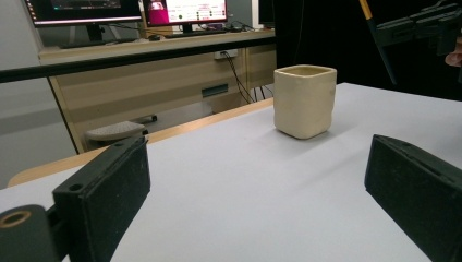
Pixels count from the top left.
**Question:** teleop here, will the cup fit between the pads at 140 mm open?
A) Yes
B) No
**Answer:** A) Yes

